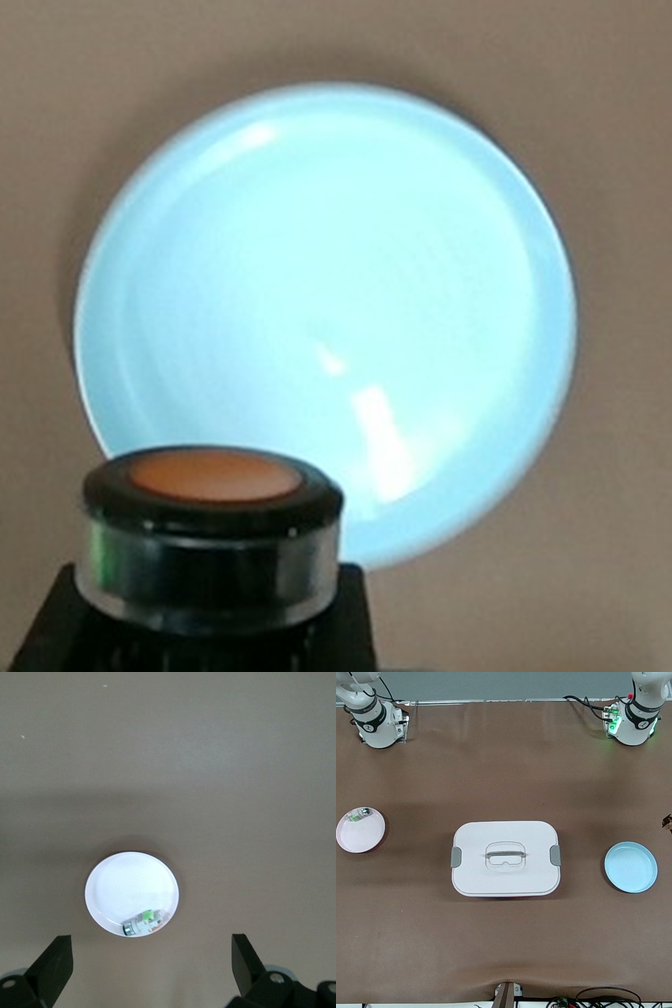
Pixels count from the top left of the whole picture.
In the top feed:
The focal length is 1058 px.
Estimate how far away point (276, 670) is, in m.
0.138
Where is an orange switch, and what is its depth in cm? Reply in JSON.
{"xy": [205, 561], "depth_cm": 13.3}
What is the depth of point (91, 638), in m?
0.146
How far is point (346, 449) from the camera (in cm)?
41.1
